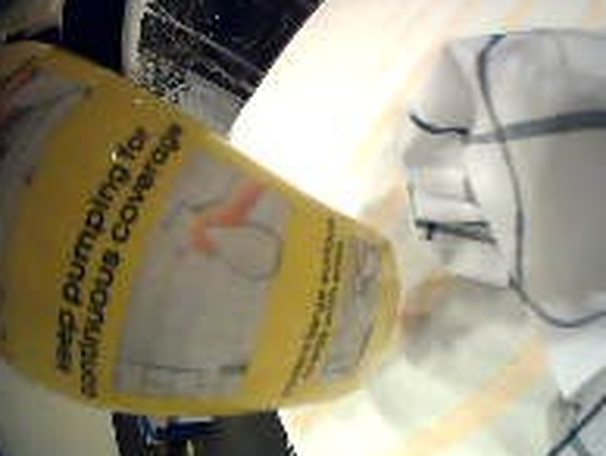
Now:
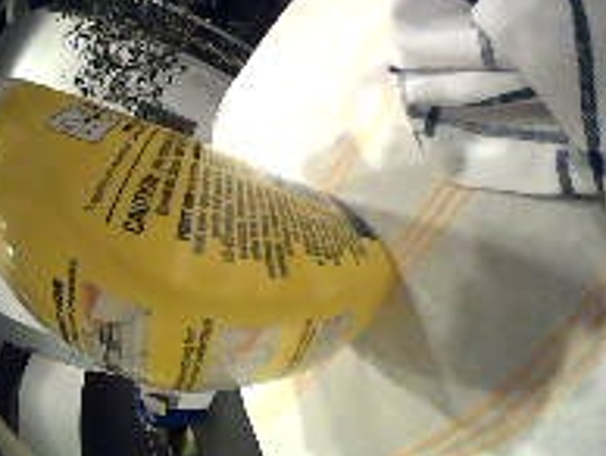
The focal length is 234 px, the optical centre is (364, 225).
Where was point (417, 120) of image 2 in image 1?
[421, 228]
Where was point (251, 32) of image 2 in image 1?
[255, 52]
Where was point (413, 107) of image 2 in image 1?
[419, 220]
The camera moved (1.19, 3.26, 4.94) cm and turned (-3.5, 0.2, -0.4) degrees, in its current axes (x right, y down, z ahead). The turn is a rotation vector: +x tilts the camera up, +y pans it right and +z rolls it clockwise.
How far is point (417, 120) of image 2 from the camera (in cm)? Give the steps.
Same point in image 1: (421, 228)
Lens distortion: too large to triangulate
Depth ≈ 8.2 cm
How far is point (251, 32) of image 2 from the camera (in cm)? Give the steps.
Same point in image 1: (255, 52)
Lens distortion: too large to triangulate
Depth ≈ 209.1 cm
